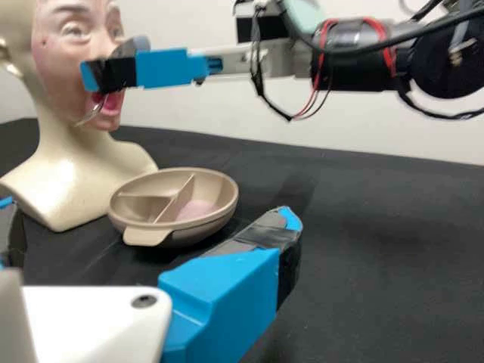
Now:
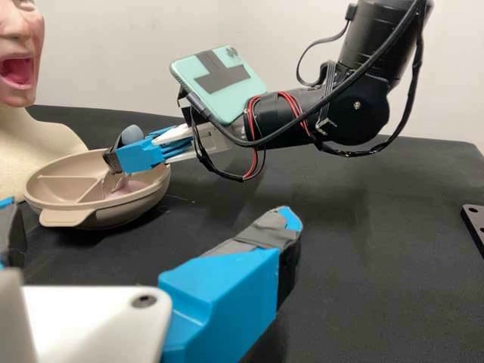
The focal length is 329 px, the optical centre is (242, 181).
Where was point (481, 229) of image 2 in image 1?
out of view
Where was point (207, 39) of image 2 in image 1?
hidden
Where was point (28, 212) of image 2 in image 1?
[108, 228]
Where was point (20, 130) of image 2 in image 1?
[102, 151]
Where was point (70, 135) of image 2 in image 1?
[143, 155]
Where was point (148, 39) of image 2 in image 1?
hidden
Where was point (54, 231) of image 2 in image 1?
[135, 249]
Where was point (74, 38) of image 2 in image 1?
hidden
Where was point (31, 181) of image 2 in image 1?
[113, 199]
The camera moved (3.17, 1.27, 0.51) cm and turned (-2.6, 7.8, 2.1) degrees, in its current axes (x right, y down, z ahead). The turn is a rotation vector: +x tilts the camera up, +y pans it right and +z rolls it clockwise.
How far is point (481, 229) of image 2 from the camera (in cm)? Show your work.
Match in image 1: out of view, so can't triangulate
Depth by eye: about 38.6 cm
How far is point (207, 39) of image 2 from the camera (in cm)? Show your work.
Match in image 1: hidden, so can't triangulate
Depth by eye: about 72.0 cm
